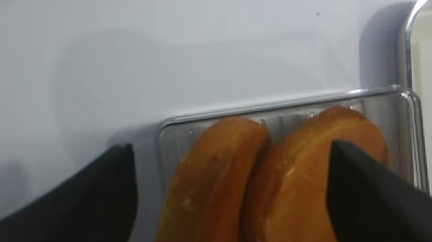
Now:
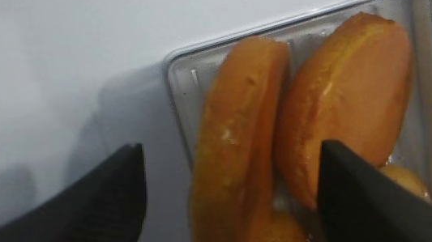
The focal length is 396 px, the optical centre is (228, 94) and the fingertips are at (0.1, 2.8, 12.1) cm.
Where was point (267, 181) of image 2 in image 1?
out of view
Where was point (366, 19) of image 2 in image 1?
[340, 113]
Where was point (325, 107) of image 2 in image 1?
[288, 187]
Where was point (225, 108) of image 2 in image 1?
[190, 179]
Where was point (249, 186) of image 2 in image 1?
out of view
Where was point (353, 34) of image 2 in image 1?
[322, 126]
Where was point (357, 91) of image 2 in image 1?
[322, 175]
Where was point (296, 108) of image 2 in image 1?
[262, 184]
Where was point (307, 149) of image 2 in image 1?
[268, 222]
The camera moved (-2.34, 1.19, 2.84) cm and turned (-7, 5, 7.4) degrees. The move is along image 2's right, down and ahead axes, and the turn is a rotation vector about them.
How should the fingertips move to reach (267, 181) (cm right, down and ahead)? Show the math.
Match in image 1: out of view, so can't triangulate
Depth: about 16.0 cm
Right of the camera = (x - centre x) * depth / focal length = (267 - 228) * 16.0 / 396 = 1.6 cm
Down from the camera = (y - centre y) * depth / focal length = (181 - 94) * 16.0 / 396 = 3.5 cm
Offset = (right, down, depth) - fingertips = (1.6, 3.5, 16.0) - (0.1, 2.8, 12.1) = (1.5, 0.7, 3.9) cm
Between the fingers? no
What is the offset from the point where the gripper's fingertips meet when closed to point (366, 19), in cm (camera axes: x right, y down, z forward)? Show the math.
Match in image 1: (340, 113)
Lens distortion: small
Without the rotation = (340, 113) rotated by (7, -5, -7.4) degrees = (302, 53)
Parallax in x = 302 - 366 = -64 px
Pixels from centre = 302 - 228 = 74 px
Depth = (focal length * move right - pixels from centre * move ahead) / parallax = (396 * (-2.34) - 74 * 2.84) / (-64) = (-926.64 - 210.16) / (-64) = -1136.8 / (-64) = 17.8 cm
Right of the camera = (x - centre x) * depth / focal length = (366 - 228) * 17.8 / 396 = 6.2 cm
Down from the camera = (y - centre y) * depth / focal length = (19 - 94) * 17.8 / 396 = -3.4 cm
Offset = (right, down, depth) - fingertips = (6.2, -3.4, 17.8) - (0.1, 2.8, 12.1) = (6.1, -6.2, 5.7) cm
Between the fingers? no
